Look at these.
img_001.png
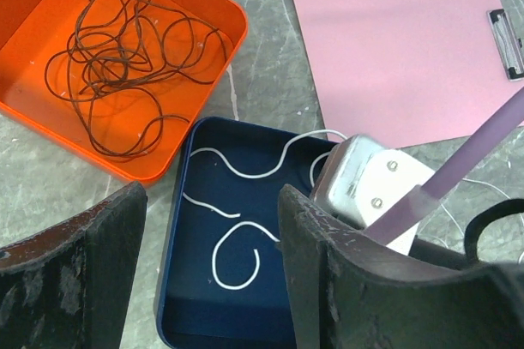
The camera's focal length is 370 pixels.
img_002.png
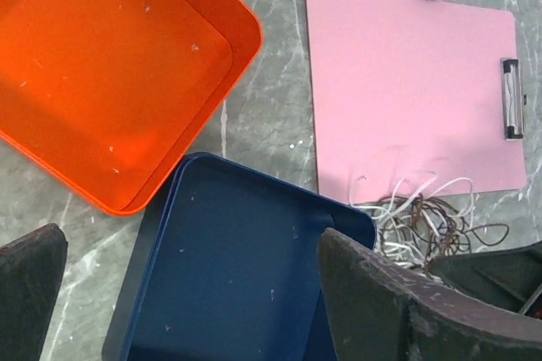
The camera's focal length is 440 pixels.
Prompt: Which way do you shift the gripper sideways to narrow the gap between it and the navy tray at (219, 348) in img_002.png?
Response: right

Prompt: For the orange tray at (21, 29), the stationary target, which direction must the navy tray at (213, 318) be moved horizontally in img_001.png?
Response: left

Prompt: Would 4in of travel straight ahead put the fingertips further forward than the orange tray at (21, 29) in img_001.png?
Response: No

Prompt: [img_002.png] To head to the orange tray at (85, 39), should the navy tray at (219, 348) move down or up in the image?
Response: up

